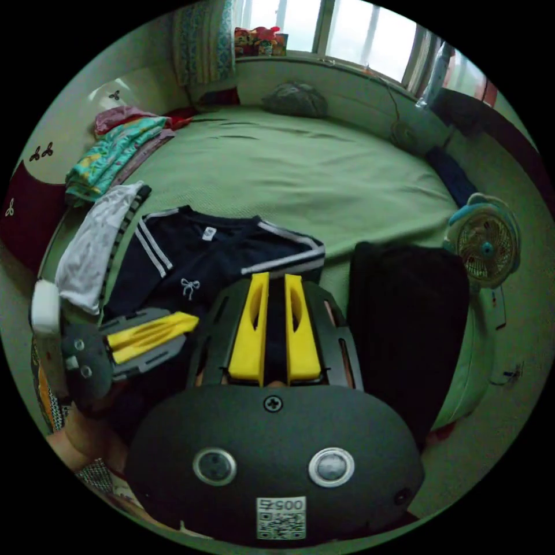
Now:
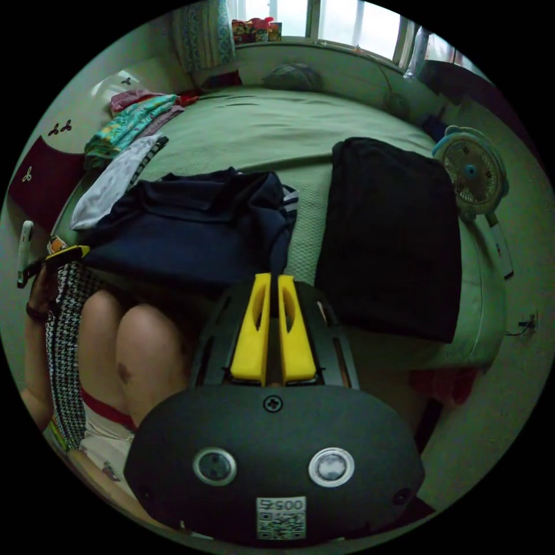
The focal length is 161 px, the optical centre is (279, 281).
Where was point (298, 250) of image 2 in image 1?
hidden
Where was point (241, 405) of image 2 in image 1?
on the gripper
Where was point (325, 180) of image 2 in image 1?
[339, 293]
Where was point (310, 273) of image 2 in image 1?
hidden
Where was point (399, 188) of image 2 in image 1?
[418, 338]
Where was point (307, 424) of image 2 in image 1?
on the gripper
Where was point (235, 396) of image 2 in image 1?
on the gripper
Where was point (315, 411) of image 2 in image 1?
on the gripper
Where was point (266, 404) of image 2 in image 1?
on the gripper
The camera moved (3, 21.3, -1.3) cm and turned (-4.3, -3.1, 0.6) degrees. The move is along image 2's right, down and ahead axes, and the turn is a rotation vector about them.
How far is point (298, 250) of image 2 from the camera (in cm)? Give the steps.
Same point in image 1: hidden, so can't triangulate
Depth ≈ 25.2 cm
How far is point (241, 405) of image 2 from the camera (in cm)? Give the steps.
Same point in image 1: it moves with the camera, so can't triangulate
Depth ≈ 4.4 cm
